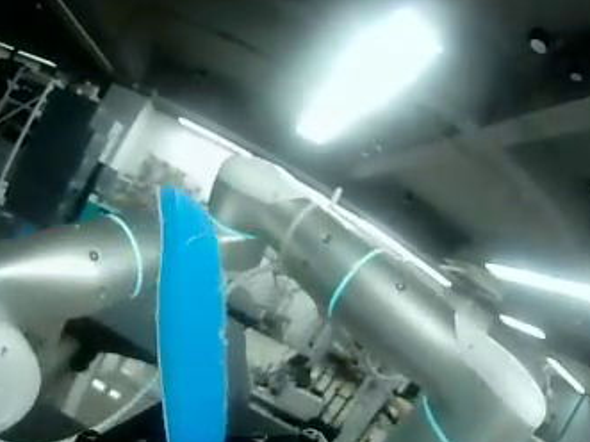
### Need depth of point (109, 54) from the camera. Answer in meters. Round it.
Maybe 5.0 meters.

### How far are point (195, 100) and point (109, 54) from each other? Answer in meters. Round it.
That's roughly 1.6 meters.

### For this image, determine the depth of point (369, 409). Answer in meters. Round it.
The depth is 1.8 meters.

